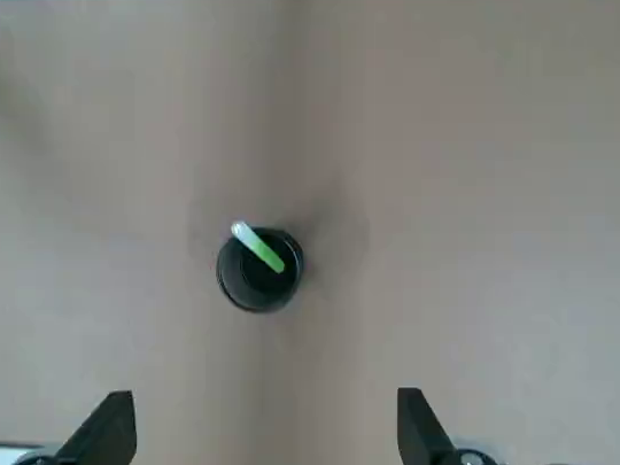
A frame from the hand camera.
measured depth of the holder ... 536 mm
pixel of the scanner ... not found
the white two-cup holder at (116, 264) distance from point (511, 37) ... no white two-cup holder in view
